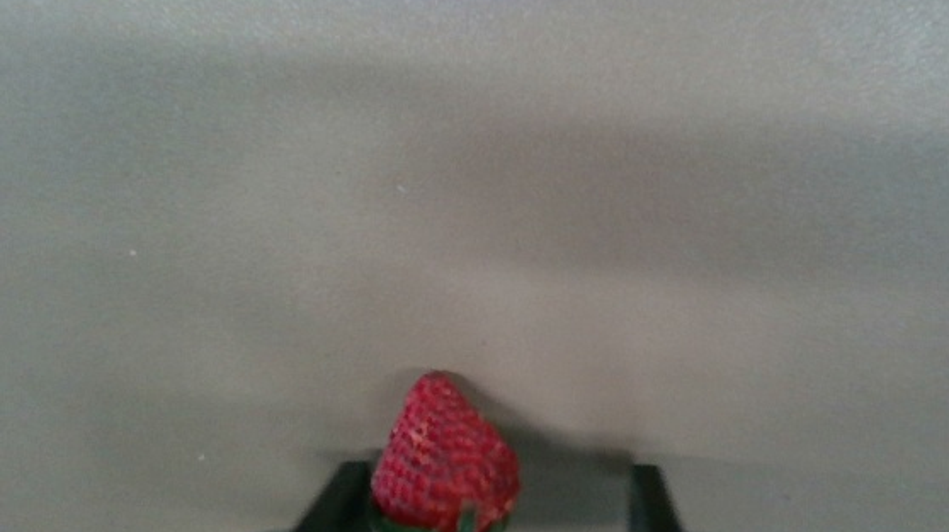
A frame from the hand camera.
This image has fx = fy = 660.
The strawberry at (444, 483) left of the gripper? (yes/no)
yes
